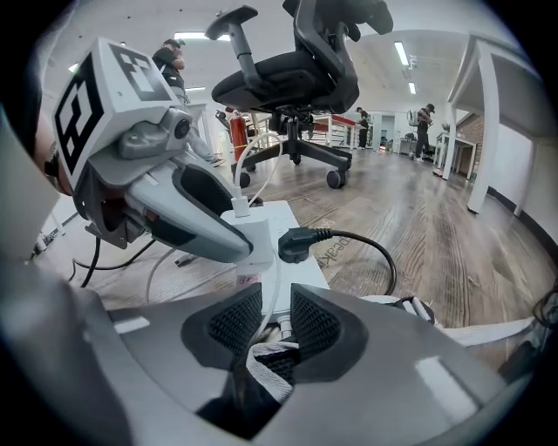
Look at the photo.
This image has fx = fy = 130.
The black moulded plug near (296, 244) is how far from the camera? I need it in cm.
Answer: 12.8 cm
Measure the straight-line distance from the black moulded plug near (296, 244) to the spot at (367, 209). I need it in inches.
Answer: 10.3 in
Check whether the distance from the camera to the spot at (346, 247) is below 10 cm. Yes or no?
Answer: No
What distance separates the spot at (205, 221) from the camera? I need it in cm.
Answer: 8.2 cm
